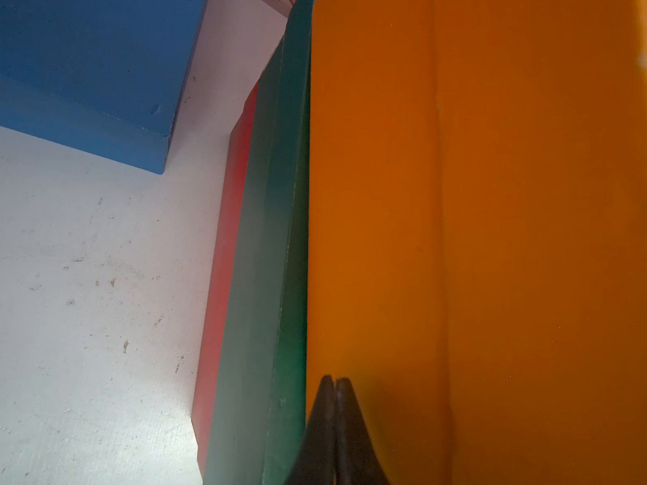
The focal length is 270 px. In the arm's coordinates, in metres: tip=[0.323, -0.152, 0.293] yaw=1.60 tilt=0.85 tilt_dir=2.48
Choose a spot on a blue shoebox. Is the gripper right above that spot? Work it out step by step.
Blue shoebox: pixel (69, 63)
Spot straight below the gripper: (286, 367)
Error right in the image ≈ -0.107 m
Error up in the image ≈ 0.175 m
Image right, in the arm's axes = (cos(yaw), sin(yaw)) = (cos(1.60), sin(1.60)) = (-0.029, 1.000)
Image up, in the arm's axes = (-sin(yaw), cos(yaw)) = (-1.000, -0.029)
Move = error right × image right + error up × image up = -0.107 × (-0.029, 1.000) + 0.175 × (-1.000, -0.029) = (-0.172, -0.112) m
New position = tip + move = (0.323, -0.152) + (-0.172, -0.112) = (0.151, -0.264) m
Distance to move = √((-0.172)² + (-0.112)²) = 0.205 m
Lined up (within 0.02 m)? 0.205 ≥ 0.02, so no
